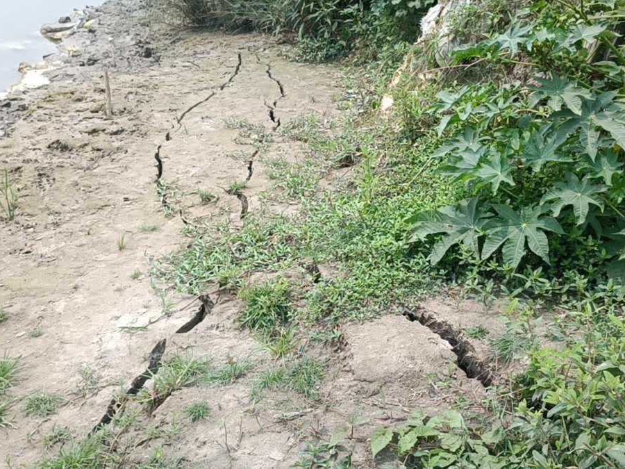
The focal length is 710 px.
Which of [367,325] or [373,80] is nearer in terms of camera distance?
[367,325]

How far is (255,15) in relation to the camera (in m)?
7.26

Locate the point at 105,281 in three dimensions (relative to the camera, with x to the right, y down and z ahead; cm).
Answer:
(-100, 23, 349)

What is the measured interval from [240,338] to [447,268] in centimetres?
95

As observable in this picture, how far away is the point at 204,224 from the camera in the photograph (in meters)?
3.87

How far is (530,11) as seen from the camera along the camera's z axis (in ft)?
12.2

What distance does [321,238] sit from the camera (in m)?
3.51

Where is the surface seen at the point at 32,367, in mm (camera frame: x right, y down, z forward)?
(-1137, 543, 2958)

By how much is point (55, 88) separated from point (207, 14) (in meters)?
2.15

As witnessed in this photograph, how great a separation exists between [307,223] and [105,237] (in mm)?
1104

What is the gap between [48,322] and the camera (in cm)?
325

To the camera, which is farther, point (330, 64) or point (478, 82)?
point (330, 64)

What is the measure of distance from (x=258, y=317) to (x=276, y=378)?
407mm

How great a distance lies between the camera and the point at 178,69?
6538 mm

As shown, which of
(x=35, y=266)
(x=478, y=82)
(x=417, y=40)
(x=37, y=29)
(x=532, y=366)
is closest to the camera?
(x=532, y=366)

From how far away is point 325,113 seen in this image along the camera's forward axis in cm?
526

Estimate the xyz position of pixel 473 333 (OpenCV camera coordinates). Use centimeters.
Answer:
(63, 39, 275)

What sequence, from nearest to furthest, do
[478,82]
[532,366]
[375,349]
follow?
[532,366], [375,349], [478,82]

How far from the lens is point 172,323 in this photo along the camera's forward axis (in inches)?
124

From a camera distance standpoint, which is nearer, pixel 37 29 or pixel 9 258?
pixel 9 258

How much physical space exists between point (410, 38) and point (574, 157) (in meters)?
3.04

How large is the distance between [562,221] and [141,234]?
2177 millimetres

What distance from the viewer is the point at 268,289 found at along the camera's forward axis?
3.12 m
